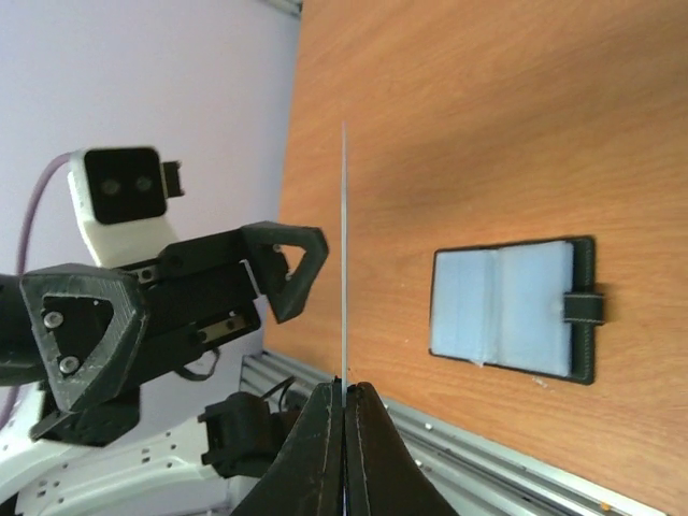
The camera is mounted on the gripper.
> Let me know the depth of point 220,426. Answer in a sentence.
The estimated depth of point 220,426 from the camera is 0.470 m.
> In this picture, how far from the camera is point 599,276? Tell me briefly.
The camera depth at point 599,276 is 0.291 m.
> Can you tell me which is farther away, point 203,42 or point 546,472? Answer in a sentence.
Between point 203,42 and point 546,472, the more distant from the lens is point 203,42.
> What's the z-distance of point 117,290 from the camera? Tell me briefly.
Point 117,290 has a depth from the camera of 0.155 m.
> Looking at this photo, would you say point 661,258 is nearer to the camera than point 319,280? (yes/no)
yes
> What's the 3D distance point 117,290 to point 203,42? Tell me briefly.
The 3D distance between point 117,290 and point 203,42 comes to 0.774 m.
